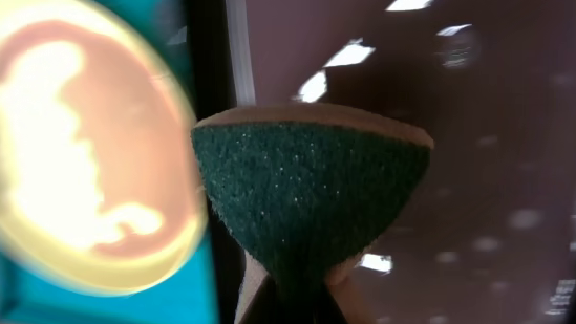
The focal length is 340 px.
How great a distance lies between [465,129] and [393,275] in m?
0.089

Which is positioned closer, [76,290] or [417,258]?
[417,258]

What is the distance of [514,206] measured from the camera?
15.9 centimetres

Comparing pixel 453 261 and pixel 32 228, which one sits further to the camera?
pixel 32 228

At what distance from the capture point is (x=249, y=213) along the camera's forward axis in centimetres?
7.9

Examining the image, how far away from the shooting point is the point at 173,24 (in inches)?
6.84

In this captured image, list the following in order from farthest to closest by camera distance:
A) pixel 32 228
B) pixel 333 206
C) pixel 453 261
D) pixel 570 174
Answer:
pixel 32 228, pixel 453 261, pixel 570 174, pixel 333 206

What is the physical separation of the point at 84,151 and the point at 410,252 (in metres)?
0.206

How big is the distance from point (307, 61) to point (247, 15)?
0.118 ft

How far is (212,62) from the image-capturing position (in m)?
0.175

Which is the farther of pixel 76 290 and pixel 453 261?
pixel 76 290

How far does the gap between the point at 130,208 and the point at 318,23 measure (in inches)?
6.38

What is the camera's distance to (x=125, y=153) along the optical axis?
20.9 centimetres

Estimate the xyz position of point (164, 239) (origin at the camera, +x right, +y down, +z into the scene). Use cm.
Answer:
(-8.0, 5.0, 21.9)

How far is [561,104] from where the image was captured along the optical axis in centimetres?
14.0

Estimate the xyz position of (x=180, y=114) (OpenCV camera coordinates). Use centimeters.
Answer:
(-5.9, -2.6, 18.8)

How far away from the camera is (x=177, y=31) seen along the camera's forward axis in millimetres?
174

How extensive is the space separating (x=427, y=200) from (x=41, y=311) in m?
0.319

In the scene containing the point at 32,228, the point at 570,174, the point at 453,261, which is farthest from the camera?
the point at 32,228

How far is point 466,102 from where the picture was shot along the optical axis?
0.150m

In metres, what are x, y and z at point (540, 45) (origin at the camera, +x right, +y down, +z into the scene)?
(0.102, -0.047, 0.136)

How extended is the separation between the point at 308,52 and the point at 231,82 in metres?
0.043

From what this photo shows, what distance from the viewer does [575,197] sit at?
5.92 inches
